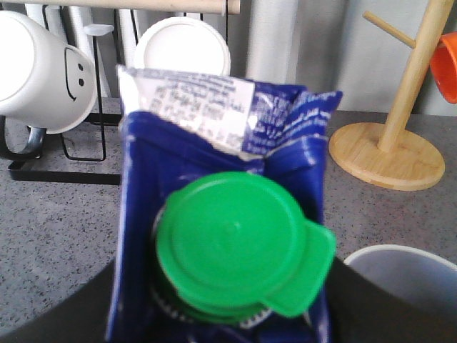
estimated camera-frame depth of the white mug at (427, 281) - 18.5 centimeters
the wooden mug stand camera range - 41.6 centimeters
